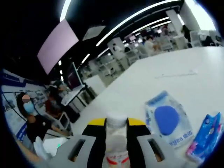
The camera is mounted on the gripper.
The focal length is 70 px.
Taking depth into account, the table @ (168,70) and the surface at (121,31) are 208 inches apart.
From the viewpoint of this photo, the white-and-blue wipes pack @ (168,120) is 6 inches away.
From the viewpoint of this photo, the table @ (168,70) is 16 inches away.
In camera coordinates, the surface at (120,103) has a depth of 16 inches.
